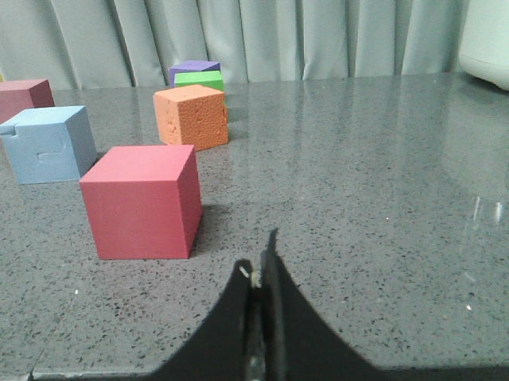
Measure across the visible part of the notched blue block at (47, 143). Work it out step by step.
Real size ≈ 8.0 cm
Edges: (45, 107), (51, 181)
Size in pixels = √((51 − 45)² + (181 − 107)²) = 74 px
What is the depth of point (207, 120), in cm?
43.7
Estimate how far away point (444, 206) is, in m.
0.31
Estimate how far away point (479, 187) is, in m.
0.34
